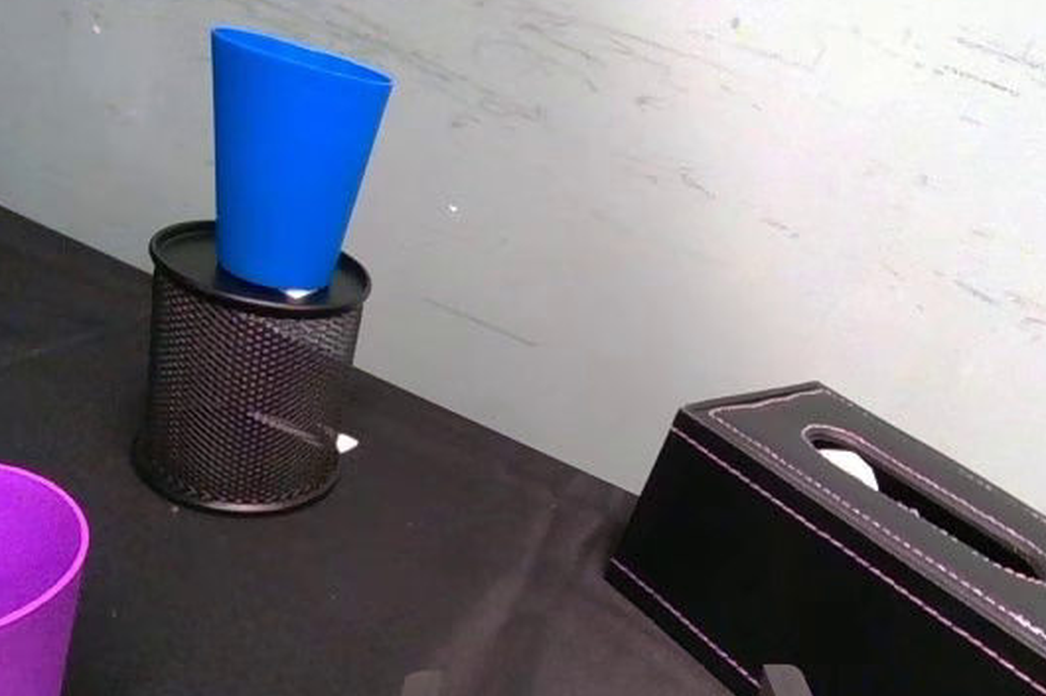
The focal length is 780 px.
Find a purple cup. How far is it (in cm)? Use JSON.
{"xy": [0, 533], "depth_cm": 19.0}
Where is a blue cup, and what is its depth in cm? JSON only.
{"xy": [298, 109], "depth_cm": 25.7}
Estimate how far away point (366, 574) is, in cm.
31.8
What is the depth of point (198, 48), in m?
0.72
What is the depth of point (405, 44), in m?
0.66
